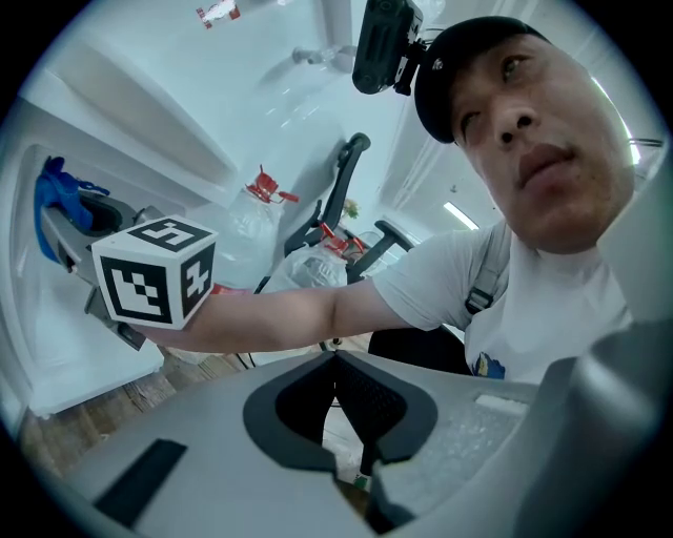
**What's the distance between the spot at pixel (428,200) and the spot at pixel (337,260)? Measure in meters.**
It comes to 3.464 m.

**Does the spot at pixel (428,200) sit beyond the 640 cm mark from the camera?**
no

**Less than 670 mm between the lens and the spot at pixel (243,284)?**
yes

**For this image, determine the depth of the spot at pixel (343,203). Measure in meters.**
Close to 0.717 m.

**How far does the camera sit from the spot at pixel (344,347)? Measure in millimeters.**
The camera is 1103 mm from the spot at pixel (344,347).

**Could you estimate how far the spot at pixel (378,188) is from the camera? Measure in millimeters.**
Maybe 2633 mm.

